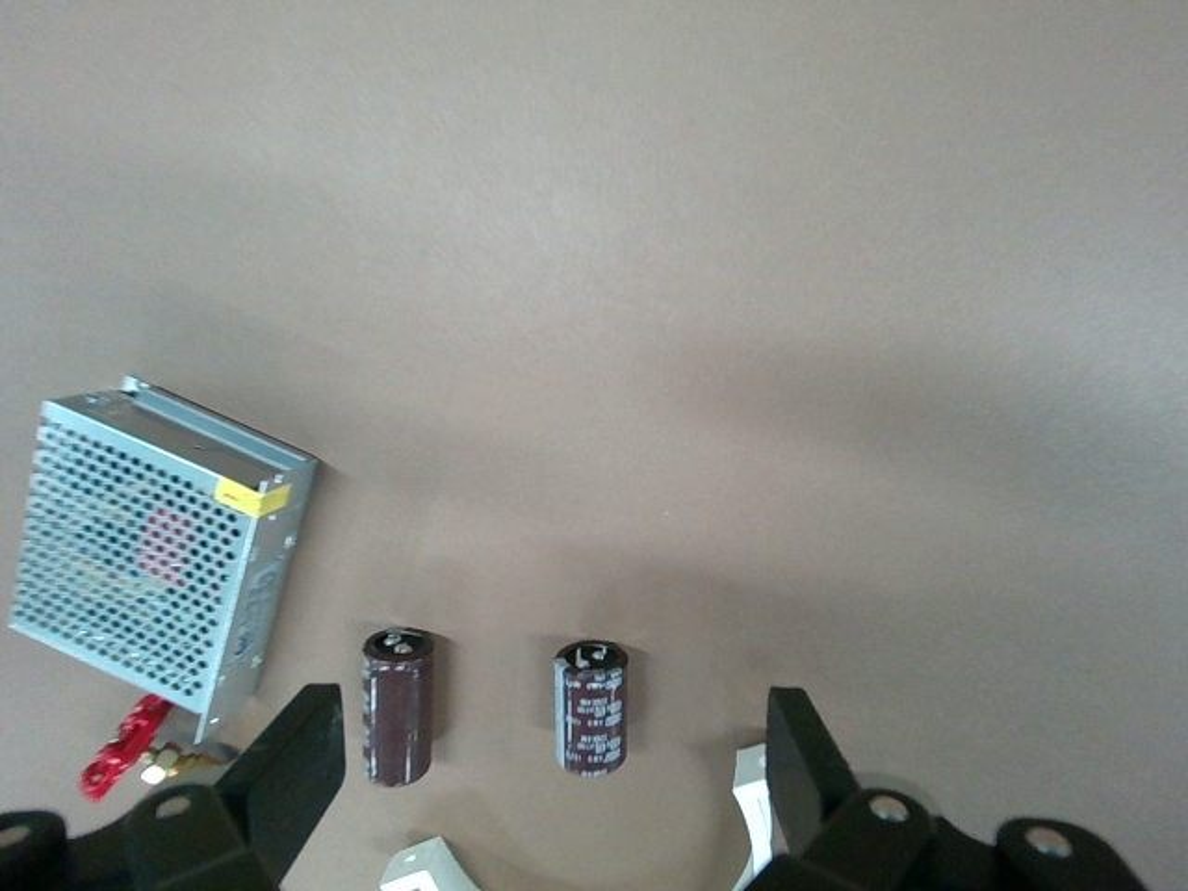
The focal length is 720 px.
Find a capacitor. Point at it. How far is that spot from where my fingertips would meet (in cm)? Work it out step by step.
Where the fingertips would meet: at (554, 725), depth ~ 16.4 cm
Capacitor: at (594, 710), depth ~ 28.7 cm
Ahead = object depth - fingertip depth = 28.7 - 16.4 = 12.3 cm
Right of the fingertips ~ 0.8 cm
Down from the fingertips ~ 4.0 cm
Straight-line distance = sqrt(ahead**2 + right**2 + down**2) = sqrt(12.3**2 + 0.8**2 + 4.0**2) = 13.0 cm
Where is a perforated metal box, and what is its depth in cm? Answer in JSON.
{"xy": [151, 546], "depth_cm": 29.2}
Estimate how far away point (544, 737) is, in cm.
32.4
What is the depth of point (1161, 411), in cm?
25.3
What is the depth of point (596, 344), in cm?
28.1
